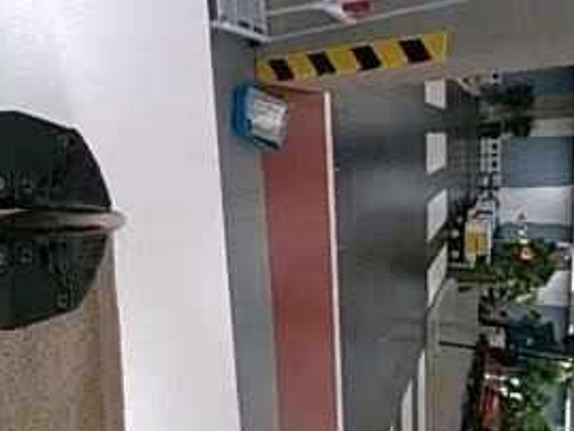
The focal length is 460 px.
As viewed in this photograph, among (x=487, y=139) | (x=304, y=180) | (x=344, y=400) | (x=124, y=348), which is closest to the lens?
(x=124, y=348)

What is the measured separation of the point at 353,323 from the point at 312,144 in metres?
1.480

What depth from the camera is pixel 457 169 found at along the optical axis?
9.545 metres

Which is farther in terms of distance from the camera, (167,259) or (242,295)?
(242,295)

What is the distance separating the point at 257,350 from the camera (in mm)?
2107

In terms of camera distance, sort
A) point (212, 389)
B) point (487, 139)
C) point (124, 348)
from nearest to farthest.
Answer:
point (124, 348) < point (212, 389) < point (487, 139)

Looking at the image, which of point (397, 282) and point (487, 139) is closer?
point (397, 282)

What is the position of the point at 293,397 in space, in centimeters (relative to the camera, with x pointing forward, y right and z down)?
(248.3, 3.0, 98.5)

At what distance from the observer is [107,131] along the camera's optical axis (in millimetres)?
289

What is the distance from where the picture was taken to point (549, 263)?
8.514 metres

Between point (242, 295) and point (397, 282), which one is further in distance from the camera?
point (397, 282)

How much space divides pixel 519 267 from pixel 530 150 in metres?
6.668

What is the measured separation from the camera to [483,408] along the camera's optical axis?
34.923 ft

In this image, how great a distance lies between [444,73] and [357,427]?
271.3 cm

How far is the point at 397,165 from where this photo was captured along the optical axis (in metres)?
4.804

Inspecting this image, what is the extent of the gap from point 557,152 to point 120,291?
1533.5 cm

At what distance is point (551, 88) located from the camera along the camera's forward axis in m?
12.985

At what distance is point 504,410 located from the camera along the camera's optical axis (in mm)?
10604

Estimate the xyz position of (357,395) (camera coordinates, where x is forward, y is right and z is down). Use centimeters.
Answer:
(359.9, 53.9, 140.2)

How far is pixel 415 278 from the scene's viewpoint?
18.703 ft

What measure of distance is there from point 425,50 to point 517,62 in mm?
548

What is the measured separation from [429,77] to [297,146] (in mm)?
746

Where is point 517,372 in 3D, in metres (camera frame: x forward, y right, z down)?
(12.421, 6.059, 4.150)
